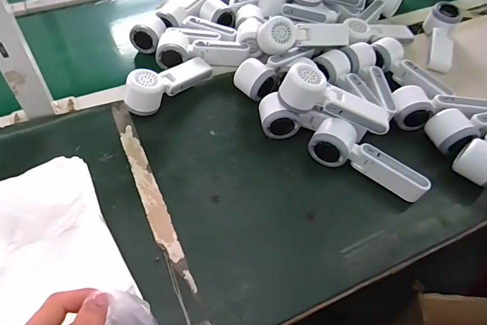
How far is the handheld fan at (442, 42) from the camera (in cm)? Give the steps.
Opposite edges: (446, 1), (431, 70)
Physical size ≈ 13.9 cm
Size in the image = √((446 − 431)² + (70 − 1)²) = 71 px
Focal length ≈ 360 px
Depth = focal length × physical size ÷ size in the image = 360 × 13.9 ÷ 71 = 70.5 cm
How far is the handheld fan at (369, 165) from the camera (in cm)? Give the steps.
Opposite edges: (316, 130), (418, 199)
Physical size ≈ 18.1 cm
Size in the image = √((418 − 316)² + (199 − 130)²) = 123 px
Depth = focal length × physical size ÷ size in the image = 360 × 18.1 ÷ 123 = 53.0 cm
